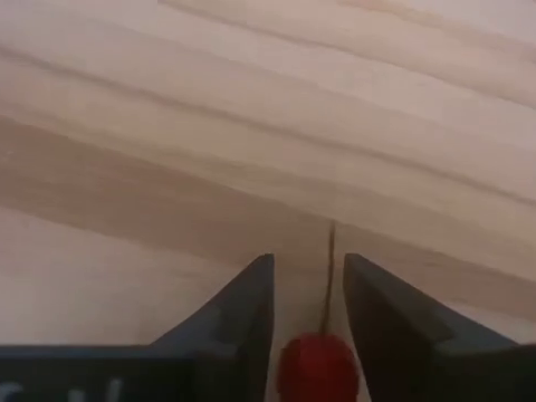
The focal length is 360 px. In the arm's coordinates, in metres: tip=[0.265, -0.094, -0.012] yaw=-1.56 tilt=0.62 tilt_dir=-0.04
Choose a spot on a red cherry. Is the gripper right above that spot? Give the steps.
Red cherry: at (310, 366)
Going straight down, the gripper lands at: (312, 265)
Offset right in the picture: about -0.002 m
Offset up in the picture: about -0.028 m
Picture right, in the arm's axes = (cos(yaw), sin(yaw)) = (cos(-1.56), sin(-1.56)) = (0.011, -1.000)
Picture up, in the arm's axes = (-sin(yaw), cos(yaw)) = (1.000, 0.011)
Move = offset right * picture right + offset up * picture up = -0.002 * (0.011, -1.000) + (-0.028) * (1.000, 0.011) = (-0.028, 0.002) m
Goal = tip + move = (0.265, -0.094) + (-0.028, 0.002) = (0.237, -0.092) m
Distance to move = sqrt((-0.028)^2 + 0.002^2) = 0.028 m
Lined up (within 0.02 m)? 0.028 >= 0.02, so no
